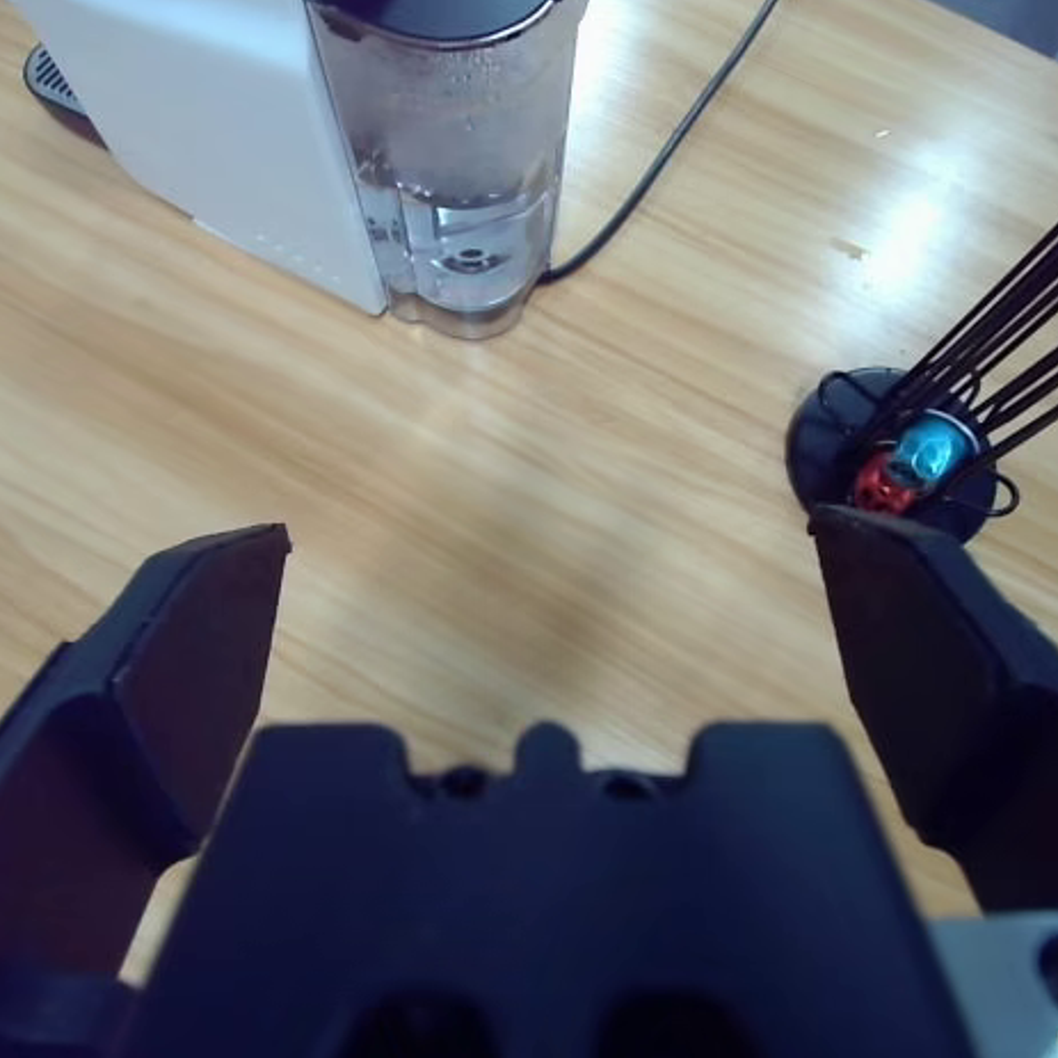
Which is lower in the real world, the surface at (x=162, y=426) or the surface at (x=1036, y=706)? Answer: surface at (x=162, y=426)
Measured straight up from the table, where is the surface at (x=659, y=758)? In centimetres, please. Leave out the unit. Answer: 0.0
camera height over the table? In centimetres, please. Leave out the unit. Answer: 32.8
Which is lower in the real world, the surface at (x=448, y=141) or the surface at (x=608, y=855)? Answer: surface at (x=448, y=141)
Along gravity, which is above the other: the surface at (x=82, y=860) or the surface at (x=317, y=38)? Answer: surface at (x=82, y=860)
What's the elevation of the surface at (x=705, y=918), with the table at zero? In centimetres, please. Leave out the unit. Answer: 27.6
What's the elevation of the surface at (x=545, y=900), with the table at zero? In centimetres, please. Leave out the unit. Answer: 27.5
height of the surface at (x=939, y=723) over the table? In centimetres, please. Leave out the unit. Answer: 24.3
